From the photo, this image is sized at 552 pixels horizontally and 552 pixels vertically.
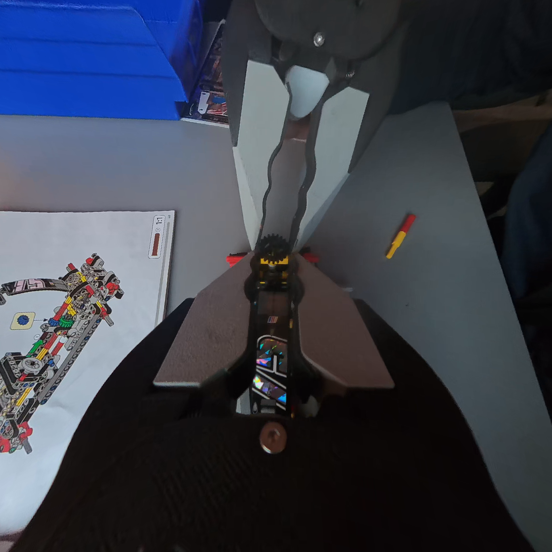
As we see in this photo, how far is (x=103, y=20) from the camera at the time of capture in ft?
0.604

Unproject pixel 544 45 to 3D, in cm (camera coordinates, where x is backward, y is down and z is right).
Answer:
(-22.0, -21.9, 25.5)

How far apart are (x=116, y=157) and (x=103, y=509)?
31.3 cm

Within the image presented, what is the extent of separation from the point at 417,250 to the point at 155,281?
0.838 feet

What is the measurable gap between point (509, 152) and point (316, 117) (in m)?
0.350

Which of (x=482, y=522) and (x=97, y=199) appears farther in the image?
(x=97, y=199)

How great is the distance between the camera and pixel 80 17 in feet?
0.597

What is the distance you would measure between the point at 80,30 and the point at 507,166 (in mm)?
484

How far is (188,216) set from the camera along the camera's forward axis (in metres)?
0.237

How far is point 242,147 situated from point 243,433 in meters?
0.135

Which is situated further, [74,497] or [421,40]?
[421,40]

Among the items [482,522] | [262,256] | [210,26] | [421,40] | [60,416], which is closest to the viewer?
[482,522]

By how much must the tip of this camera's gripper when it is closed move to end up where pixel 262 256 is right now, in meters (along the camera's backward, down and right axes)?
(-0.002, 0.002, -0.009)

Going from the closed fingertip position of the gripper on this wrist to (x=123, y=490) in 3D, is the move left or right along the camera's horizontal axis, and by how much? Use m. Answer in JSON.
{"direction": "left", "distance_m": 0.028}

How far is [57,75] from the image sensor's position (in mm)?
227

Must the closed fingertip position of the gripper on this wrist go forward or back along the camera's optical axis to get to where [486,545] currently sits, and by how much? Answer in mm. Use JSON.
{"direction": "back", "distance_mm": 115}

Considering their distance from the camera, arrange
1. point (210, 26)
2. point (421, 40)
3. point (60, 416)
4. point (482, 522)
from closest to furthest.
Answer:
point (482, 522) < point (60, 416) < point (421, 40) < point (210, 26)

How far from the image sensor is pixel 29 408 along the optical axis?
177 millimetres

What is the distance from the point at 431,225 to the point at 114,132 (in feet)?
1.209

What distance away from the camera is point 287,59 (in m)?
0.120

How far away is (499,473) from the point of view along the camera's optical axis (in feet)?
0.579

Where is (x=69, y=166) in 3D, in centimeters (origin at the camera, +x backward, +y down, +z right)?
(-25.1, -11.8, -22.4)

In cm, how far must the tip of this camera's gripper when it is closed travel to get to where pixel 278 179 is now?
13.7

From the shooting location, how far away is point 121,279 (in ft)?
0.695

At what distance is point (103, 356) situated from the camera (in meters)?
0.191

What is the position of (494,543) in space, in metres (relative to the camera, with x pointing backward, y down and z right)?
(-0.039, 0.045, 0.037)
